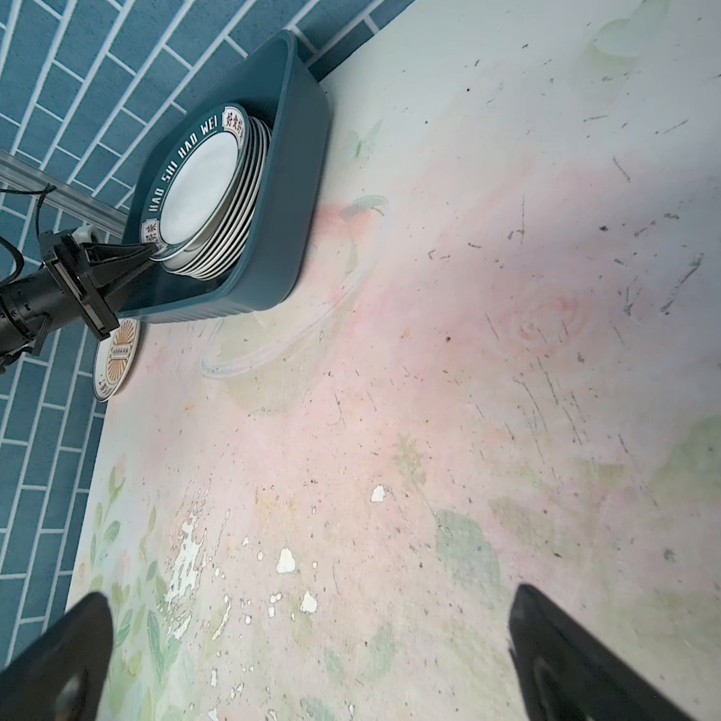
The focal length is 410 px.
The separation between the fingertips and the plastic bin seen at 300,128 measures 0.379 m.
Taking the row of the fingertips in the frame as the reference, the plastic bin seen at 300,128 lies above it.
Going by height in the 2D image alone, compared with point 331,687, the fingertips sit higher.
